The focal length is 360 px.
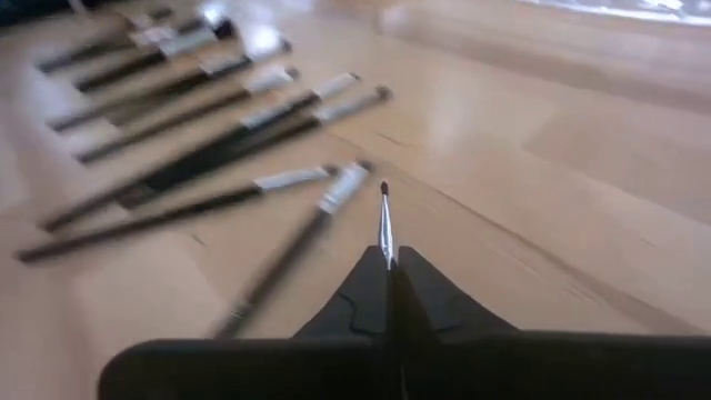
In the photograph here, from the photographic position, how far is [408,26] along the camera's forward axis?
29.5 centimetres

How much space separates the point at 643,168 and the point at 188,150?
8.83 inches

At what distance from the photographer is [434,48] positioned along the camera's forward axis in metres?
0.262

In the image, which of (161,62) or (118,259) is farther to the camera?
(161,62)

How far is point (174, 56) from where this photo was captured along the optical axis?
30.7 centimetres

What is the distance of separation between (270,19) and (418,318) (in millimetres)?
351

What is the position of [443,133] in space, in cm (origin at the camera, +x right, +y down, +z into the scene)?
(4.8, -3.6, 18.7)

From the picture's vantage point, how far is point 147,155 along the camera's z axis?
20.4cm

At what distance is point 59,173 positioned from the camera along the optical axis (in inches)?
7.89

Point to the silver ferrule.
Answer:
[384,236]

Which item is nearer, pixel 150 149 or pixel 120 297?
pixel 120 297

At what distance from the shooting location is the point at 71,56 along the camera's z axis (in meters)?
0.341

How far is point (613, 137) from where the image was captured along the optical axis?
17.1 centimetres

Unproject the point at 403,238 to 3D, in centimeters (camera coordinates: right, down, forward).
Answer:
(2.0, 1.4, 14.1)

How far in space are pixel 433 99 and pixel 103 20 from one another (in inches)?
16.72

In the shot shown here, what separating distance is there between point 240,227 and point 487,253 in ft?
0.331

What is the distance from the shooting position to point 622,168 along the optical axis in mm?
156

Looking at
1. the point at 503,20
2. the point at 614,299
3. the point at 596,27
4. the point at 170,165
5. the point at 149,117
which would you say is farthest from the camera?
the point at 503,20
